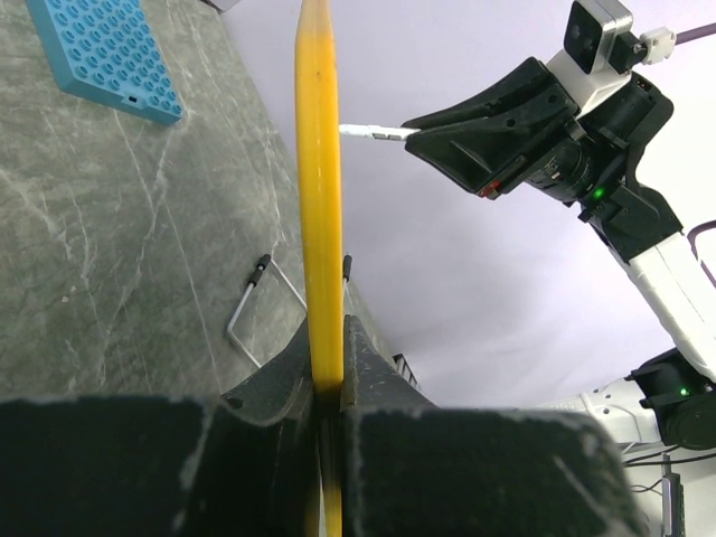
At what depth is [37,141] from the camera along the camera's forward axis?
0.311 m

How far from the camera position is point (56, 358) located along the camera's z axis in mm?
265

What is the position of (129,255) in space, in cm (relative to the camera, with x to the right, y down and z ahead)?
(-18.2, -1.3, 34.8)

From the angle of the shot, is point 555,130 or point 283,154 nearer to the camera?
point 555,130

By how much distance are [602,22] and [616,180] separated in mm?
150

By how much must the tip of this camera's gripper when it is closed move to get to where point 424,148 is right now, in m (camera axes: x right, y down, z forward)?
(0.059, -0.113, 0.189)

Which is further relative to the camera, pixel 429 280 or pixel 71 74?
pixel 429 280

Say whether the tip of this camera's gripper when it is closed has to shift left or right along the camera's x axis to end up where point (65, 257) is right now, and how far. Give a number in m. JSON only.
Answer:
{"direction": "left", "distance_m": 0.193}

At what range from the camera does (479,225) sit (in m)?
0.781

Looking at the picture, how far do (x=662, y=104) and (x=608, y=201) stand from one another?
0.089m

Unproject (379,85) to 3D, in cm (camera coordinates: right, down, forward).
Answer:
(4.0, -31.6, 74.2)

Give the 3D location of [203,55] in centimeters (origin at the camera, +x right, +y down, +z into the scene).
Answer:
(-21.4, -30.1, 60.6)

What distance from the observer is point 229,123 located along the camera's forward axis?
603 millimetres

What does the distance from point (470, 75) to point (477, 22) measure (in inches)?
3.06

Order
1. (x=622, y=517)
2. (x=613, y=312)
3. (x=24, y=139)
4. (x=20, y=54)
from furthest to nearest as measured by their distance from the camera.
(x=613, y=312) > (x=20, y=54) > (x=24, y=139) > (x=622, y=517)

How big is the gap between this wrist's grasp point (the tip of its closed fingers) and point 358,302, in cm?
65.3

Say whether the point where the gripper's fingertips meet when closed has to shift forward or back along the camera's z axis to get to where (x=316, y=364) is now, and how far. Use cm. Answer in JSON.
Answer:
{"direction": "back", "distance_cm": 6.0}

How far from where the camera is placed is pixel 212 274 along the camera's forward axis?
17.16 inches

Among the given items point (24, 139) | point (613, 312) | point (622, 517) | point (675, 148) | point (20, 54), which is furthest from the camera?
point (613, 312)

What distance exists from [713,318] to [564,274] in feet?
1.142

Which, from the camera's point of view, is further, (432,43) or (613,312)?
(613,312)

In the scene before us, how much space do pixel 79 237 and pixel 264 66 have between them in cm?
56.9

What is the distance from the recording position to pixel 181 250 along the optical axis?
41.0 centimetres

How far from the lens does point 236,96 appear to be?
65.7 centimetres

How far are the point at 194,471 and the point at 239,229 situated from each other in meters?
0.506

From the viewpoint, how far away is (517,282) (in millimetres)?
799

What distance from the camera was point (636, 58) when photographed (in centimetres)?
30.1
